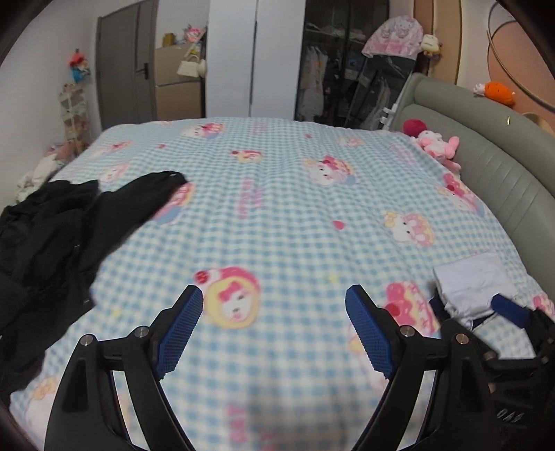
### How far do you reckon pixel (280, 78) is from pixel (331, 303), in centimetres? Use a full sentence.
Going straight from pixel (280, 78) to pixel (331, 303) covers 173.7 centimetres.

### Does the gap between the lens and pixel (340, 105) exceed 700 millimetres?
Yes.

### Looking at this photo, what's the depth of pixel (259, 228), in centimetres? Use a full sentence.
From where the picture was taken, pixel (259, 228) is about 46.5 centimetres away.

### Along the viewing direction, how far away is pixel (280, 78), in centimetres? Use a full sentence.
The distance from the camera to pixel (280, 78) is 142.4 centimetres.

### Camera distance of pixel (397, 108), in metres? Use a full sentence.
Pixel (397, 108) is at a depth of 1.033 metres.

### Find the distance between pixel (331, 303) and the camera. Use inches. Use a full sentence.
The z-distance from the camera to pixel (331, 303) is 13.2 inches.

